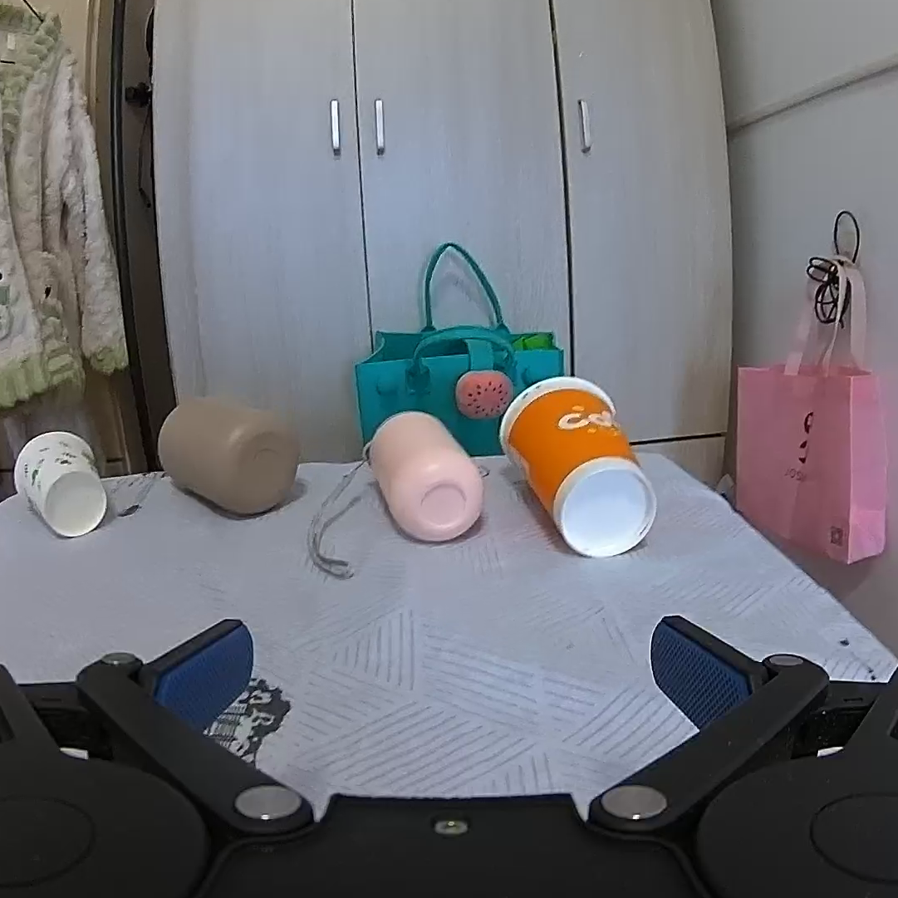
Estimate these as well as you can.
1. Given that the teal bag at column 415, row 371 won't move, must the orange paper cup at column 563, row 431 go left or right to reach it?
left
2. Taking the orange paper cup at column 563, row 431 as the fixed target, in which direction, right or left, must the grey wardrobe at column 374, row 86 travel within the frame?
right
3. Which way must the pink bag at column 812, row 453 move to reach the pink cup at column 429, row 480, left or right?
left
